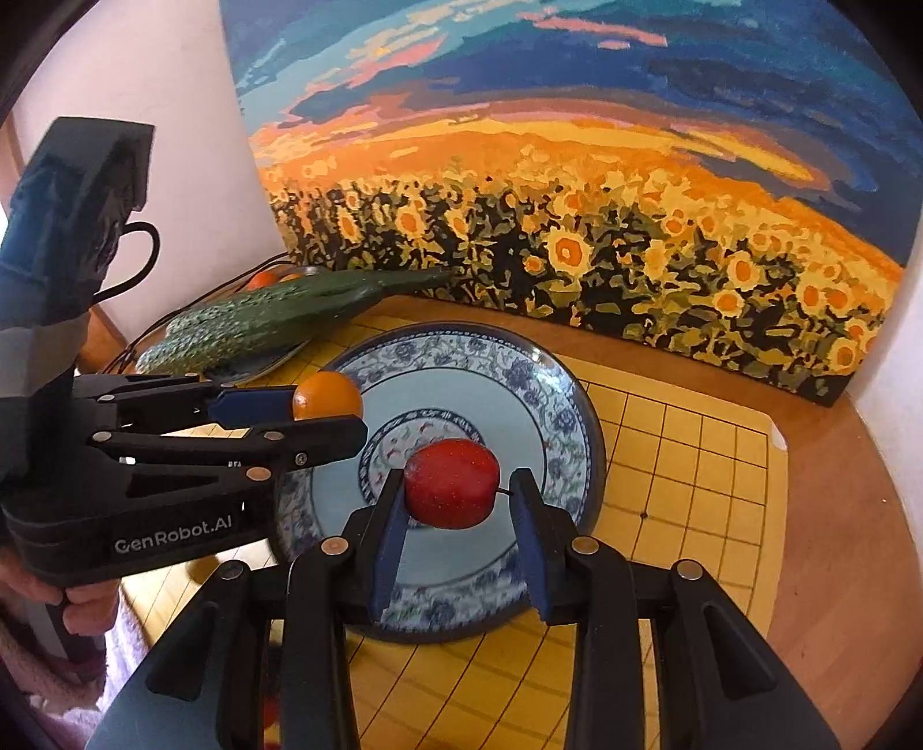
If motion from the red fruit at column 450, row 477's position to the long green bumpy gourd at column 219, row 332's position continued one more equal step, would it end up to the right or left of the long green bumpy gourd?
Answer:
left
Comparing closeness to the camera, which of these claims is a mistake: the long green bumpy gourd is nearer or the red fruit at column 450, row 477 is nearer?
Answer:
the long green bumpy gourd is nearer
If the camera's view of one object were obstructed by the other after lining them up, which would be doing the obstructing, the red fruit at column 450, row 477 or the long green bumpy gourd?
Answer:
the red fruit
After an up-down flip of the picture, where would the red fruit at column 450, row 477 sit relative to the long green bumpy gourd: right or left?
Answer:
right
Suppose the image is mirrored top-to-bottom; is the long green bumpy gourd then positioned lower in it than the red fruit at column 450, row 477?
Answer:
yes
